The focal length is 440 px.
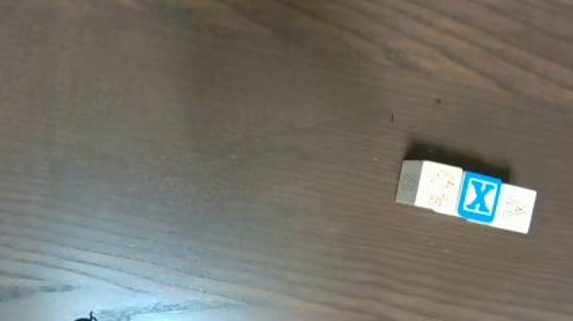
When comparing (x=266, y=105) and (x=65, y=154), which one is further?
(x=266, y=105)

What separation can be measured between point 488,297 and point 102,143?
0.30 meters

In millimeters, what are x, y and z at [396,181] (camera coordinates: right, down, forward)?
(78, 15, 319)

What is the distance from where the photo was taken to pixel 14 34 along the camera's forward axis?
25.9 centimetres

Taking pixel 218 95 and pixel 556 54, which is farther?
pixel 556 54

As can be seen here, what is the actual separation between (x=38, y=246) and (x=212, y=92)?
146 millimetres

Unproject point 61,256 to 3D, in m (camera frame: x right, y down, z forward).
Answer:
(-0.141, 0.061, 0.263)

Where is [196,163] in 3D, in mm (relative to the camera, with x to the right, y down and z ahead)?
(-59, 2, 284)

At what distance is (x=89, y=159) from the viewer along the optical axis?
0.27 m

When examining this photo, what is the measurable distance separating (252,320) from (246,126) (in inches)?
5.19

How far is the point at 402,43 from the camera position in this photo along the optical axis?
321mm

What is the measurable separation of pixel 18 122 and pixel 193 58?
0.12 m

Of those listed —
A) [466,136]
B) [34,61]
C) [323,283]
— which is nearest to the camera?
[34,61]

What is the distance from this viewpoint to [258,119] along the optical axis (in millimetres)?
295

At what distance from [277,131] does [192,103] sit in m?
0.06

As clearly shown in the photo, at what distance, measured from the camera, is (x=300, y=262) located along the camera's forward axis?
301 mm

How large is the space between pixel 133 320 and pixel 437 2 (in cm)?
30.5

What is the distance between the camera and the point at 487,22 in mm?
338

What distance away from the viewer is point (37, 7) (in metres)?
0.26

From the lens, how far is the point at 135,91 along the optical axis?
276 millimetres

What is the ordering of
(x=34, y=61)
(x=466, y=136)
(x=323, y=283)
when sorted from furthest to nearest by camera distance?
(x=466, y=136)
(x=323, y=283)
(x=34, y=61)

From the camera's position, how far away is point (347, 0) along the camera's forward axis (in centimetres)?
31.1

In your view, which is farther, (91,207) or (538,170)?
(538,170)
